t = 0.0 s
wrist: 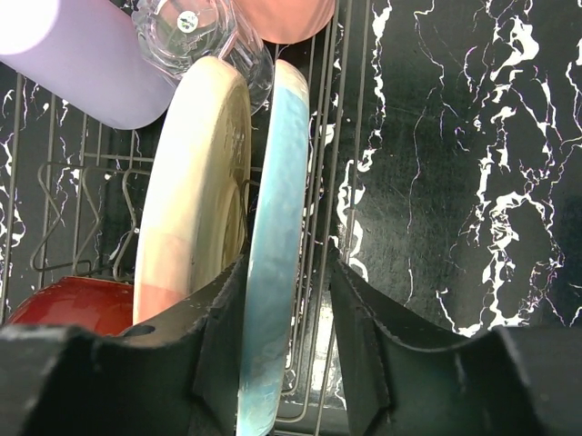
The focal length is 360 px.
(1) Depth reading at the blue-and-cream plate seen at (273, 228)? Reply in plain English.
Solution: Estimated at 11.3 cm.
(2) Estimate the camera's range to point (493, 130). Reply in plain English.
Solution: Approximately 31.3 cm.
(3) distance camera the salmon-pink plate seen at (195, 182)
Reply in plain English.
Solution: Around 12.2 cm.
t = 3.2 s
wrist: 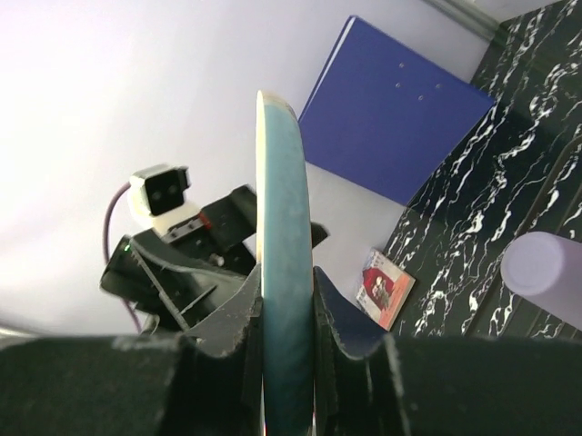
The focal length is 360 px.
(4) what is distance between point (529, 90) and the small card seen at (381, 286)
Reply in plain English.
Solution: Roughly 46.5 cm.
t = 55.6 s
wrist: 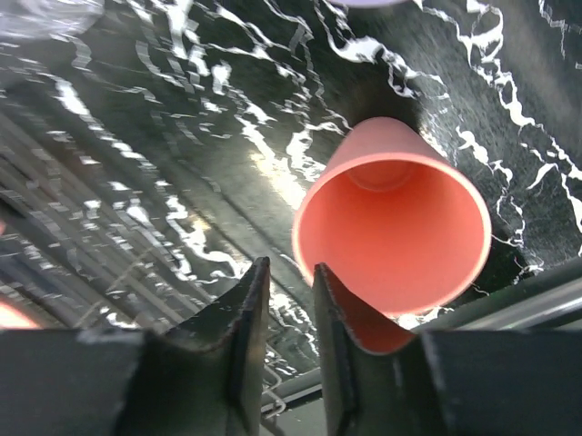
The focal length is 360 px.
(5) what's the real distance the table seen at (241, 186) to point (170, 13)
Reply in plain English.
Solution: It comes to 13.8 cm.
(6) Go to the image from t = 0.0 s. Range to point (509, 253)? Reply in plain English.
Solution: About 31.6 cm.
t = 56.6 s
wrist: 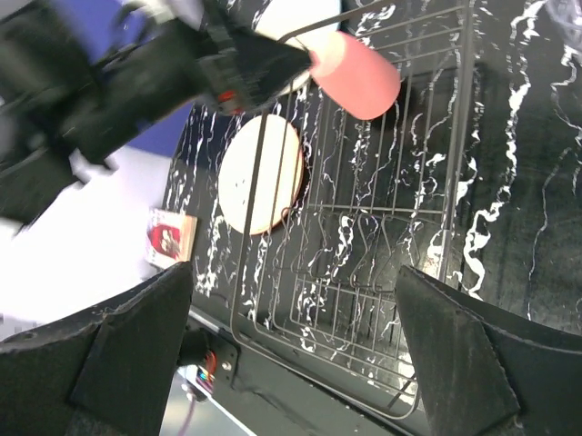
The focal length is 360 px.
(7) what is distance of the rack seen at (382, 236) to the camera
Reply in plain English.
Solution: I'd say 45.8 cm.
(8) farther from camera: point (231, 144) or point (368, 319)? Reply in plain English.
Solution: I think point (231, 144).
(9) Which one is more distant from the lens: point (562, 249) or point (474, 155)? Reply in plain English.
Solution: The farther one is point (474, 155).
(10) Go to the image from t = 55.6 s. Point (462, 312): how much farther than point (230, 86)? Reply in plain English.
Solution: 6.2 cm farther.
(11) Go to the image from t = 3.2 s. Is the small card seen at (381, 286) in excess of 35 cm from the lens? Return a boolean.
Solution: true
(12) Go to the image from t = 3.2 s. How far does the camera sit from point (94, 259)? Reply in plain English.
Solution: Its depth is about 77.7 cm.
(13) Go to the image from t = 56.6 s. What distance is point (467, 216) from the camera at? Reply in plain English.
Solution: Somewhere near 39.2 cm.
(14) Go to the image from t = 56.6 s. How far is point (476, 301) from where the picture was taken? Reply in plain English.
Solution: About 9.8 cm from the camera.
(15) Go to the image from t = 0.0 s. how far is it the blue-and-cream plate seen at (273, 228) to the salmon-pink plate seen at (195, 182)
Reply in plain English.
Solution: It comes to 3.3 cm.
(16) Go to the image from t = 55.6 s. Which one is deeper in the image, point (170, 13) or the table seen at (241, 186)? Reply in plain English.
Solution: The table seen at (241, 186) is farther.
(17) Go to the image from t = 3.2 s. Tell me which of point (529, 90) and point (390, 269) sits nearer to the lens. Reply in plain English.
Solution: I'd say point (529, 90).
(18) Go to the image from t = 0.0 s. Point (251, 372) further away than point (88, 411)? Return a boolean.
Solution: true
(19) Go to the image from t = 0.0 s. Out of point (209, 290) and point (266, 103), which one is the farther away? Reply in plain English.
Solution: Point (266, 103), by depth.
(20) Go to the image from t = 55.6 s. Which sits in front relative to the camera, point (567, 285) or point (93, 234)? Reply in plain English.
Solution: Point (567, 285), it seems.
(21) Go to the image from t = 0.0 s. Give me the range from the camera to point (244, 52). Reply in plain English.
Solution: Its depth is about 23.9 cm.
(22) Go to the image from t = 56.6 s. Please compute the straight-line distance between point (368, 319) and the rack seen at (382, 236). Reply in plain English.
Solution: 10.7 cm
